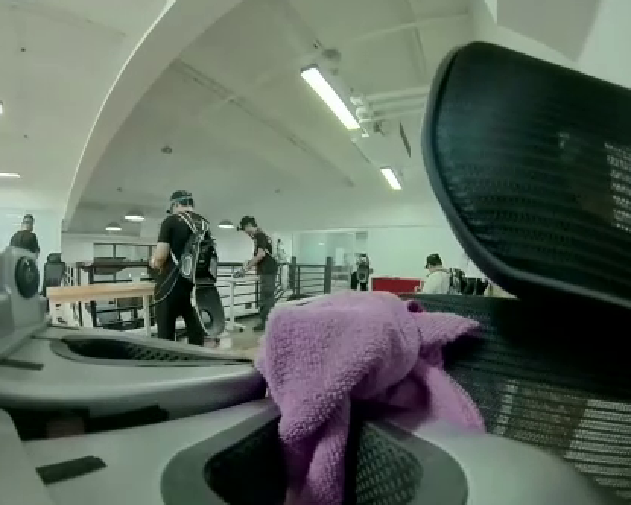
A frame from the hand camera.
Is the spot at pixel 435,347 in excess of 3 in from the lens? Yes.
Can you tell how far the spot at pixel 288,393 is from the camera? Around 78 mm.
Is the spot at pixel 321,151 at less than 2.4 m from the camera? No.
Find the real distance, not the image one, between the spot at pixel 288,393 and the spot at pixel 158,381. Around 47 mm.
